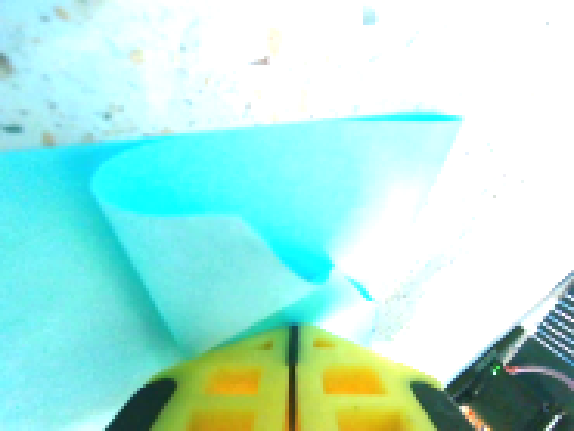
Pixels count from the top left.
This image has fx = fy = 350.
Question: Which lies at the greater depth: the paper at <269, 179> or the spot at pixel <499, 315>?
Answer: The spot at pixel <499, 315>.

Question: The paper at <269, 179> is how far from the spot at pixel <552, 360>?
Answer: 31.0 inches.

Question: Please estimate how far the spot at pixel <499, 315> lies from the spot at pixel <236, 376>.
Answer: 12.2 inches.

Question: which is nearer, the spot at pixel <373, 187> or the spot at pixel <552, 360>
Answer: The spot at pixel <373, 187>.

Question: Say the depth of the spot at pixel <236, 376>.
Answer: 2.7 inches.

